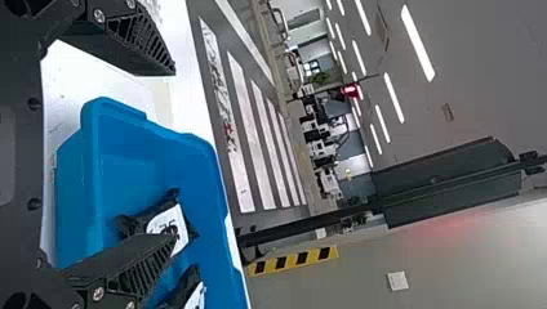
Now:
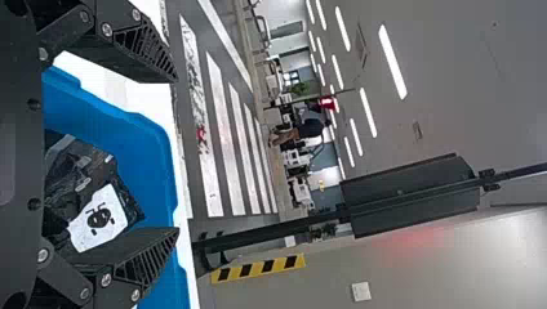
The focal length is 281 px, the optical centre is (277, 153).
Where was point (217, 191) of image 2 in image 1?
[247, 187]
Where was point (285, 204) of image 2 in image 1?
[314, 195]
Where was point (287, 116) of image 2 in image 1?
[310, 107]
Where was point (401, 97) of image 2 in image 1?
[429, 79]
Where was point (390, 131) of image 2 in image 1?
[418, 116]
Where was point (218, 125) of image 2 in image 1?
[244, 123]
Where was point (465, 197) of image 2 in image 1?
[505, 182]
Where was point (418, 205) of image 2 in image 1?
[454, 192]
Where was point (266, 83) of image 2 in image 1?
[287, 75]
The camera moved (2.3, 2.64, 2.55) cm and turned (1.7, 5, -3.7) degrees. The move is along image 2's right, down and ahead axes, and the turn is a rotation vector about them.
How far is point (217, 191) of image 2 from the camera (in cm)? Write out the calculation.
Match in image 1: (247, 187)
Lens distortion: small
Corrected for the turn = (247, 187) rotated by (-1.7, -5, 3.7) degrees = (219, 193)
Parallax in x = 219 − 217 = 2 px, too small to triangulate
Depth by eye ≈ 297.1 cm
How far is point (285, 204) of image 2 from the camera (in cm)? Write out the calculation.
Match in image 1: (314, 195)
Lens distortion: small
Corrected for the turn = (314, 195) rotated by (-1.7, -5, 3.7) degrees = (286, 205)
Parallax in x = 286 − 285 = 1 px, too small to triangulate
Depth by eye ≈ 713.7 cm
